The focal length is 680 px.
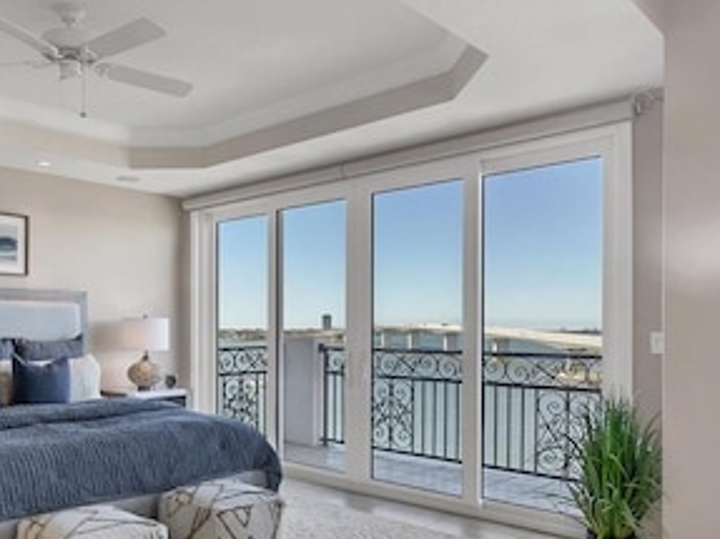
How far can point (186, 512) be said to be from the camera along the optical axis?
3.08 meters

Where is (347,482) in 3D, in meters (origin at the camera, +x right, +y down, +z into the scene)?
(-0.13, 1.68, 5.25)

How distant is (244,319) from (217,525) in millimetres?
3340

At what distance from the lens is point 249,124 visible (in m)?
5.24

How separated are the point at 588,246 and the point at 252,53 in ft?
7.58

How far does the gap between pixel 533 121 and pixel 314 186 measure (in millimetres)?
1804

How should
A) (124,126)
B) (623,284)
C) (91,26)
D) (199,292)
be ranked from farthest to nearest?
(199,292) → (124,126) → (623,284) → (91,26)

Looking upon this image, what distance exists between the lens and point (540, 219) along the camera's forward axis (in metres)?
4.68

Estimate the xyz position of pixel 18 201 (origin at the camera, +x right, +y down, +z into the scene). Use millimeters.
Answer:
(-2790, -558, 5184)

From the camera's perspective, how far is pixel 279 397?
5809mm

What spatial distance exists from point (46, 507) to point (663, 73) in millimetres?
3511

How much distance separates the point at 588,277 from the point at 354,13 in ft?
6.78

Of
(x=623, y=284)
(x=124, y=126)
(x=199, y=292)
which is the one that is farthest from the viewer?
(x=199, y=292)

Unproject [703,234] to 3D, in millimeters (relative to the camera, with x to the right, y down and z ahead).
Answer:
(1406, -125, 3234)

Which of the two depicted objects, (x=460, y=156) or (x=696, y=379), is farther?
(x=460, y=156)

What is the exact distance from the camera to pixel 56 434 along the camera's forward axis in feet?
10.4

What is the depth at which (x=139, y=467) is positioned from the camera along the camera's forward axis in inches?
127

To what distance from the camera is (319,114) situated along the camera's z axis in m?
4.87

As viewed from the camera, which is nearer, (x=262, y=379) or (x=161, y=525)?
(x=161, y=525)

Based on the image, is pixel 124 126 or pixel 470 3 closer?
pixel 470 3

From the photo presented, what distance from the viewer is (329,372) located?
622cm

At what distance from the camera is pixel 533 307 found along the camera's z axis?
4.67 m

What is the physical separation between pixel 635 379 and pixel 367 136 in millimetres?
2240
